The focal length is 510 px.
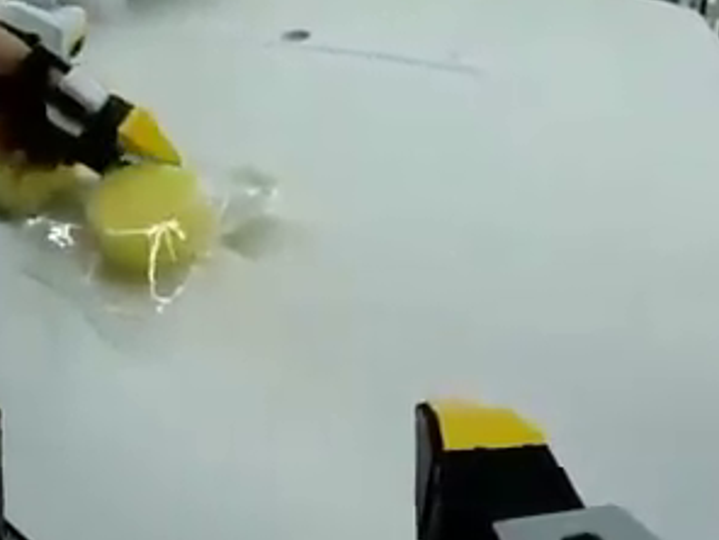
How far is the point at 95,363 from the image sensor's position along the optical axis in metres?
0.257

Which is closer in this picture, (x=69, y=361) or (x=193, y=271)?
(x=69, y=361)

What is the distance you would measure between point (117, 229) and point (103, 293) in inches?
1.72

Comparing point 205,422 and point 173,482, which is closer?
point 173,482

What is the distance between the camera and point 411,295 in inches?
12.06

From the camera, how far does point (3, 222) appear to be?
0.337m

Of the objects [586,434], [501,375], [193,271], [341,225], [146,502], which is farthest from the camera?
[341,225]

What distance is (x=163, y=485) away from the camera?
21.3 cm

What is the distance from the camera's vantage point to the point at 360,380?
26.3 centimetres

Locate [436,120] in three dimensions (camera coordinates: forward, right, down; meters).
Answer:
(0.455, 0.074, -0.132)

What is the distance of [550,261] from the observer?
0.327 meters

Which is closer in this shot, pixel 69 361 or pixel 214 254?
pixel 69 361

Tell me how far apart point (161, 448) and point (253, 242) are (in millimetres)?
155

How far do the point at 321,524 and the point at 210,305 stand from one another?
14.7 cm

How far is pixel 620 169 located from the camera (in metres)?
0.405

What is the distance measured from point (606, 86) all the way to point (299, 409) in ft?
1.629

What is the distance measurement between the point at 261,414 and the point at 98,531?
0.097 meters

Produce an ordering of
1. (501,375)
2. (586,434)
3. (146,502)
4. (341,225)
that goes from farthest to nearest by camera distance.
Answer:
(341,225) > (501,375) > (586,434) > (146,502)

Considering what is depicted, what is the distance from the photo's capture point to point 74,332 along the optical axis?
10.68 inches

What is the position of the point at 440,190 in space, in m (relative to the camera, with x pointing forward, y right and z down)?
(0.379, 0.062, -0.056)

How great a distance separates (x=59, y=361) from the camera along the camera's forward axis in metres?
0.255

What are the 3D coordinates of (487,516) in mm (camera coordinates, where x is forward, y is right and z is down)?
(78, 24, 41)

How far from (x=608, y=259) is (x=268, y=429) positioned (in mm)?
246
